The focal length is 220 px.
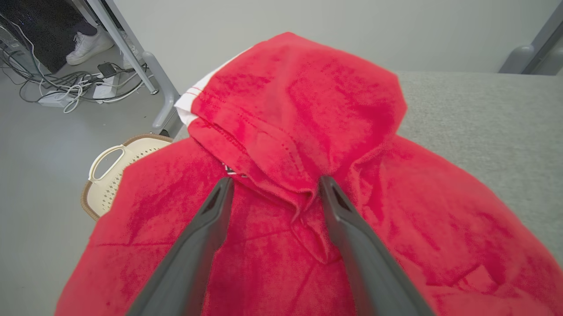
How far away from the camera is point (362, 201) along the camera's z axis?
4.13 inches

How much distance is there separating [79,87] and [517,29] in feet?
5.61

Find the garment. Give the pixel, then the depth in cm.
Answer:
(299, 132), 10.7 cm

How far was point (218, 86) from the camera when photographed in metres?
0.13

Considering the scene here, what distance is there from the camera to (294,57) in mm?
119

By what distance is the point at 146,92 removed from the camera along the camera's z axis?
103.8cm

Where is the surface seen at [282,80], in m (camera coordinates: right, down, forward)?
(0.000, -0.047, 0.115)

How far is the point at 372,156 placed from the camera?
108 millimetres

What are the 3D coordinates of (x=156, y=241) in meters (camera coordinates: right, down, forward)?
(-0.060, 0.035, 0.102)

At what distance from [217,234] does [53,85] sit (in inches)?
67.96

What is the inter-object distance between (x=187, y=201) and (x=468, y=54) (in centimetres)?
64.7

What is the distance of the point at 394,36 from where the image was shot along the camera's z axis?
0.47 metres

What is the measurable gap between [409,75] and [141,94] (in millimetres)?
1173

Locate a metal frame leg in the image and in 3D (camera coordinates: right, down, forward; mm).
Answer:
(165, 83), at (-405, -292, 743)

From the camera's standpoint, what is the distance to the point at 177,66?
26.84 inches

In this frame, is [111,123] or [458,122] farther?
[111,123]

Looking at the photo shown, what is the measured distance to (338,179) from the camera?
0.11m

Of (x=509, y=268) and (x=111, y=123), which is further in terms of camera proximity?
(x=111, y=123)

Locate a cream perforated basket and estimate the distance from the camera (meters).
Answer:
[110,175], 0.568 meters

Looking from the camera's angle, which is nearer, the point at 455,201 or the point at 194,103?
the point at 455,201
